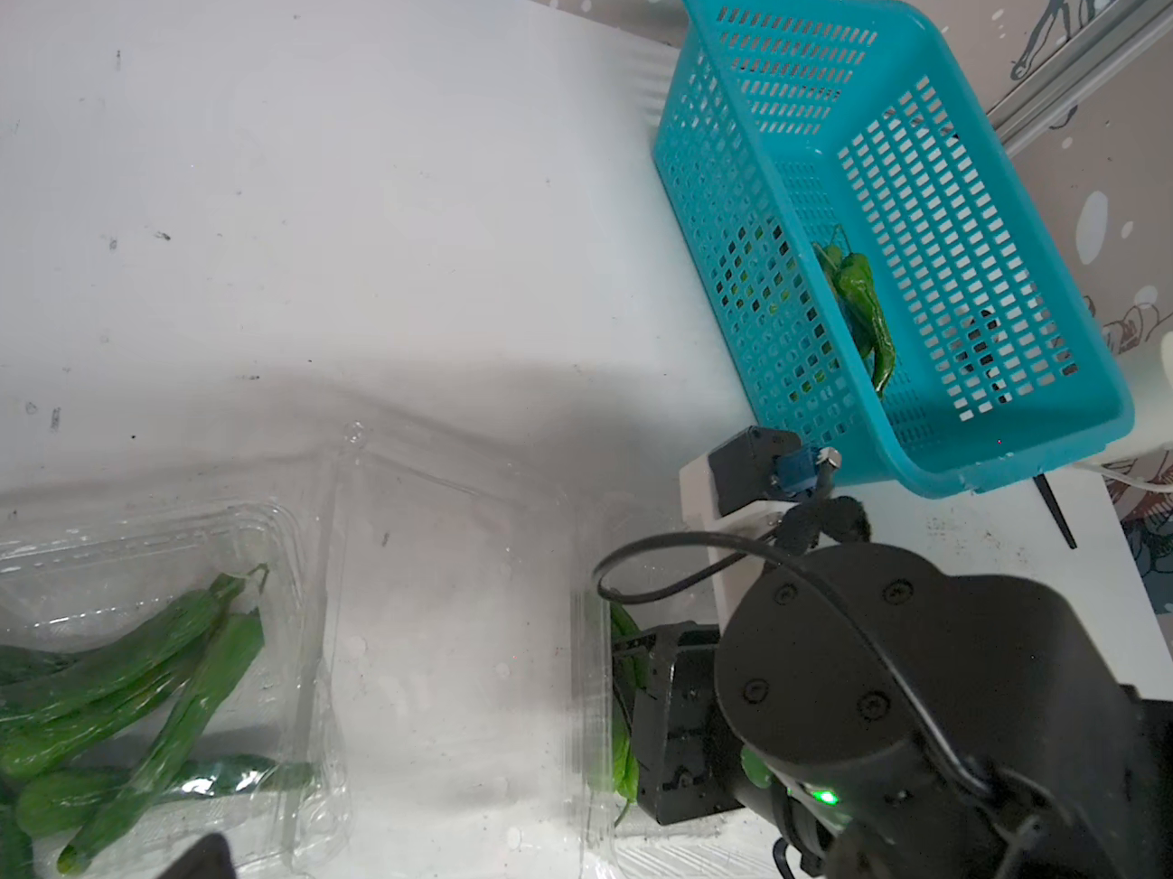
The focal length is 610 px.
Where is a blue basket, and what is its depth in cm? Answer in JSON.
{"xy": [828, 133], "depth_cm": 53.6}
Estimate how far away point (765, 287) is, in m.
0.39
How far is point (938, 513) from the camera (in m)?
0.47
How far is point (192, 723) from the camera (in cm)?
24.1
